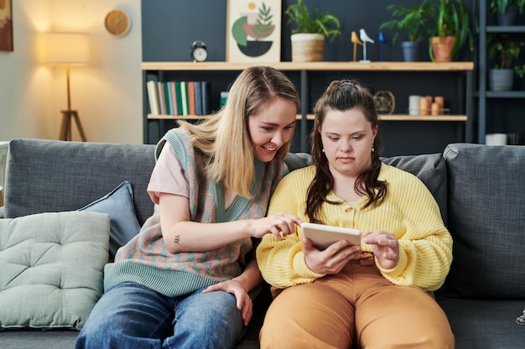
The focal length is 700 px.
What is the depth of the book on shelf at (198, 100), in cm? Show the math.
Edge pixels: (198, 81), (199, 115)
Physical span ≈ 23.8 cm
Apparent span = sqrt((199 - 198)^2 + (115 - 81)^2) = 34 px
Distance from the camera = focal length * physical span / apparent span = 700 * 23.8 / 34 = 490.0 cm
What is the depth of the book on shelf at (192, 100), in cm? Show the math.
Edge pixels: (191, 81), (192, 115)
Physical span ≈ 24.0 cm
Apparent span = sqrt((192 - 191)^2 + (115 - 81)^2) = 34 px
Distance from the camera = focal length * physical span / apparent span = 700 * 24.0 / 34 = 494.1 cm
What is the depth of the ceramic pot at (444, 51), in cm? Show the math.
Edge pixels: (443, 36), (443, 62)
Physical span ≈ 17.4 cm
Apparent span = 62 - 36 = 26 px
Distance from the camera = focal length * physical span / apparent span = 700 * 17.4 / 26 = 468.5 cm
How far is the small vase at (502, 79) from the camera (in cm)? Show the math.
Edge pixels: (489, 79), (513, 79)
Physical span ≈ 16.1 cm
Apparent span = 513 - 489 = 24 px
Distance from the camera = focal length * physical span / apparent span = 700 * 16.1 / 24 = 469.6 cm
